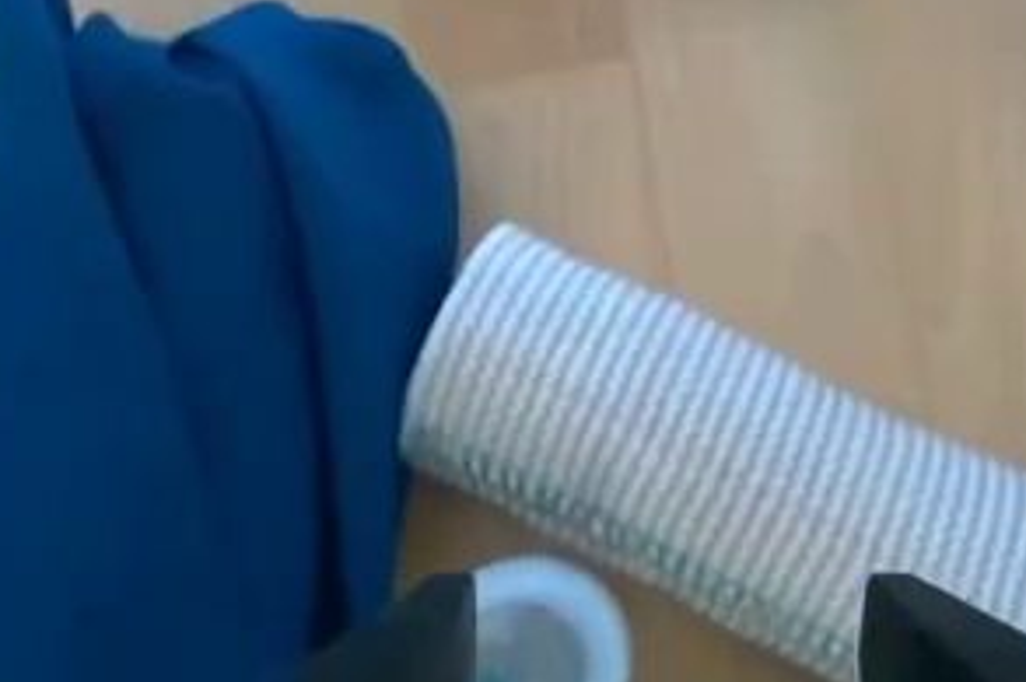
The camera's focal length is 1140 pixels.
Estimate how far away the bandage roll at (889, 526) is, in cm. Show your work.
Actual span ≈ 4.4 cm
Edge pixels: (819, 674), (933, 434)
Apparent span = √((933 - 819)² + (674 - 434)²) = 266 px
Depth = focal length · actual span / apparent span = 1140 · 4.4 / 266 = 18.9 cm
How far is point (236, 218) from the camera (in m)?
0.17
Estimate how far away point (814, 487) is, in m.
0.18
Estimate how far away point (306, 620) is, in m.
0.17
